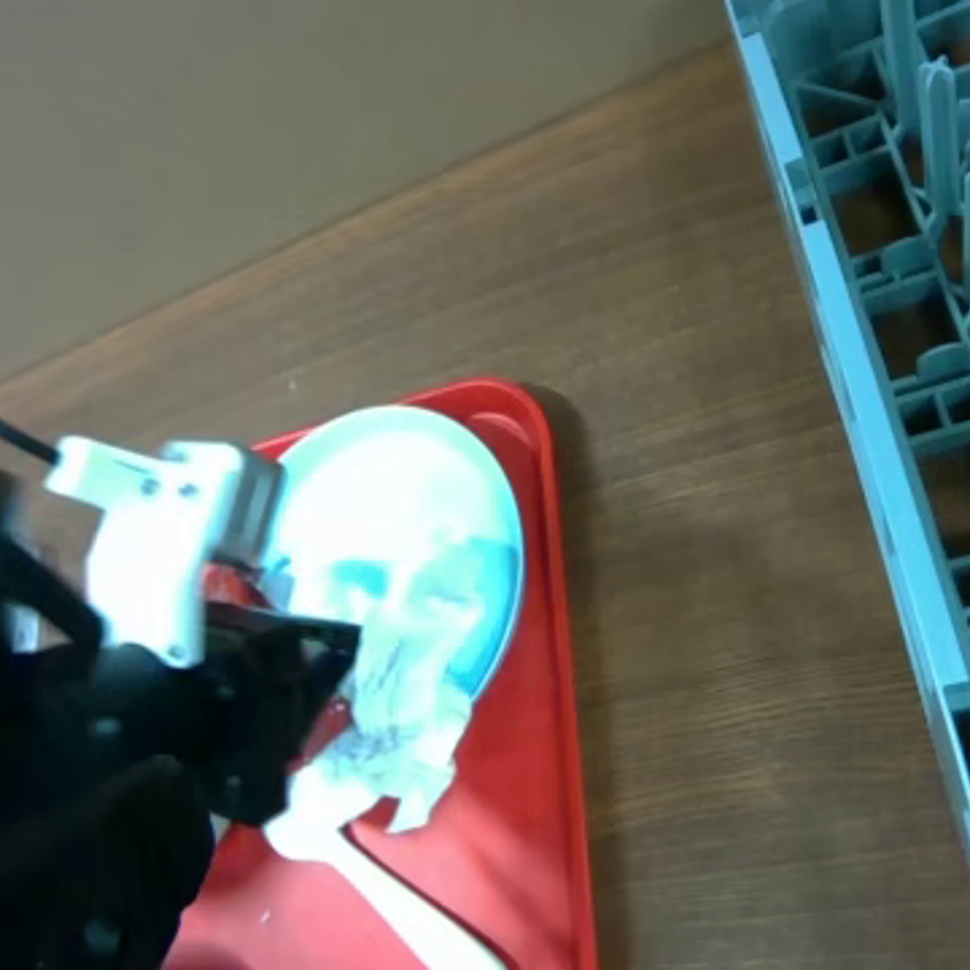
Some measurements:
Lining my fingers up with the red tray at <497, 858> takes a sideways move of 5cm left.
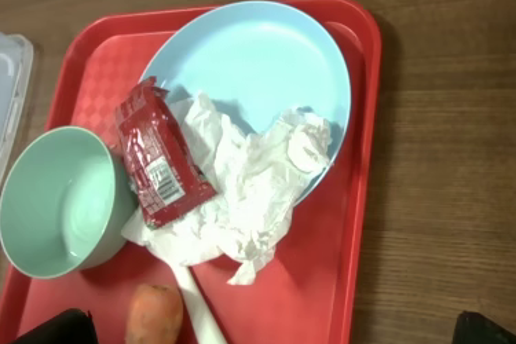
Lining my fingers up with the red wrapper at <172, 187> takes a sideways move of 7cm left.
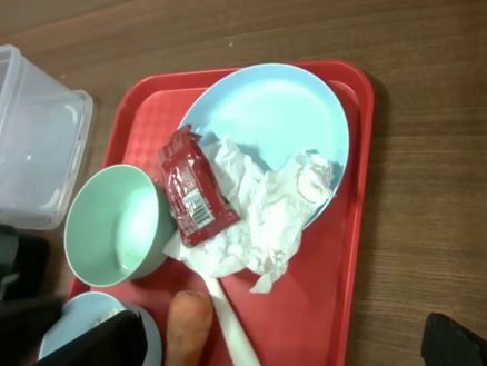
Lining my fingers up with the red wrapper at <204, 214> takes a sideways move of 7cm left.
